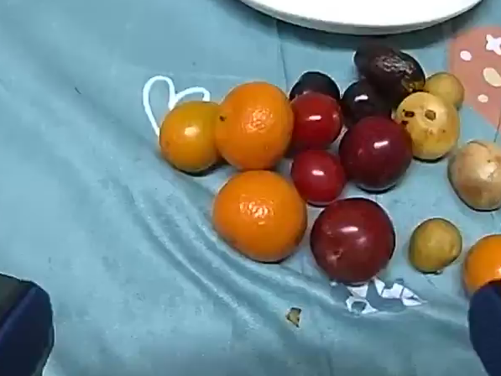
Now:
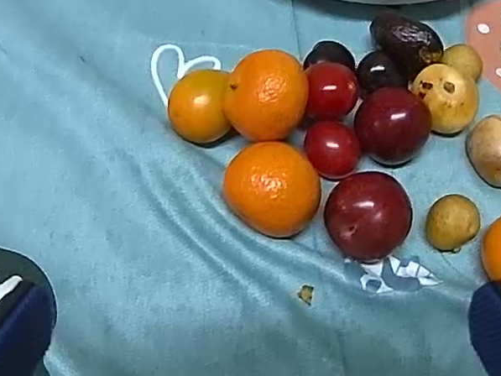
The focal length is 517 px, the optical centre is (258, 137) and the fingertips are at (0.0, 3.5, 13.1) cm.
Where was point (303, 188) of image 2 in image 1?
[290, 214]
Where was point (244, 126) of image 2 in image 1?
[233, 155]
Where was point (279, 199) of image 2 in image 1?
[267, 225]
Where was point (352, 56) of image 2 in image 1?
[337, 86]
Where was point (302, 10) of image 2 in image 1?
[289, 41]
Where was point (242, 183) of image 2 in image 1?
[231, 210]
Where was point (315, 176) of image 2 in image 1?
[302, 203]
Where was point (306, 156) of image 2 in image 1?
[293, 184]
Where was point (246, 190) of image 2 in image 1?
[235, 217]
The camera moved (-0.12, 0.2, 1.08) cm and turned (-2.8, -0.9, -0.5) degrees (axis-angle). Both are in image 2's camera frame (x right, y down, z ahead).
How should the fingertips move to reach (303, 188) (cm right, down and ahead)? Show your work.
Match in image 1: (290, 214)
Lens distortion: small
Without the rotation = (290, 214) rotated by (2.8, 0.9, 0.5) degrees = (297, 189)
Disparity in x = 297 - 303 = -6 px, too small to triangulate
Depth ≈ 23.1 cm
Right of the camera = (x - centre x) × depth / focal length = (303 - 258) × 23.1 / 517 = 2.0 cm
Down from the camera = (y - centre y) × depth / focal length = (188 - 137) × 23.1 / 517 = 2.3 cm
Offset = (right, down, depth) - fingertips = (2.0, 2.3, 23.1) - (0.0, 3.5, 13.1) = (2.0, -1.2, 10.0) cm
Would closing now pinch that exact spot? no
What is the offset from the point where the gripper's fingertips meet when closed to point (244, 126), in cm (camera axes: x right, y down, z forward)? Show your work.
Match in image 1: (233, 155)
Lens distortion: small
Without the rotation = (233, 155) rotated by (2.8, 0.9, 0.5) degrees = (241, 130)
Disparity in y = 130 - 126 = 4 px, too small to triangulate
Depth ≈ 24.3 cm
Right of the camera = (x - centre x) × depth / focal length = (244 - 258) × 24.3 / 517 = -0.7 cm
Down from the camera = (y - centre y) × depth / focal length = (126 - 137) × 24.3 / 517 = -0.5 cm
Offset = (right, down, depth) - fingertips = (-0.7, -0.5, 24.3) - (0.0, 3.5, 13.1) = (-0.7, -4.0, 11.2) cm
Would closing now pinch that exact spot? no
